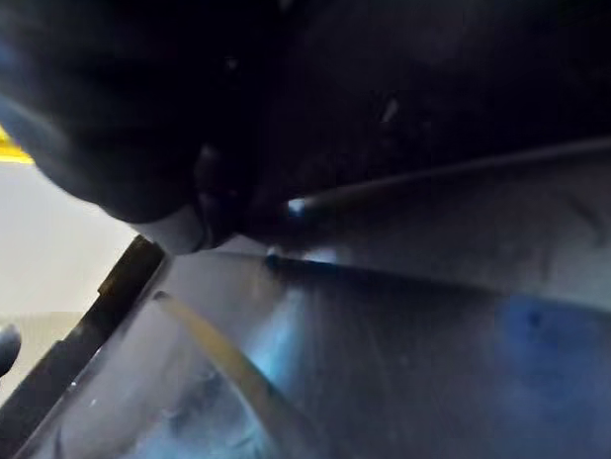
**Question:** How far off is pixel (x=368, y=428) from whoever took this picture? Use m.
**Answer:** 0.065 m

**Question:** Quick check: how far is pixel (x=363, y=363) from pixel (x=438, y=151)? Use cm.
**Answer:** 5.3 cm

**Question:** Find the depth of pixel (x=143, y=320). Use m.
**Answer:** 0.166 m

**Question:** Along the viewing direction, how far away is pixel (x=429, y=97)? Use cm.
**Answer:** 7.5 cm

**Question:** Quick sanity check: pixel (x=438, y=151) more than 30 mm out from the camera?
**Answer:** yes

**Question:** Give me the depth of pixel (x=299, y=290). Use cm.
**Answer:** 9.5 cm

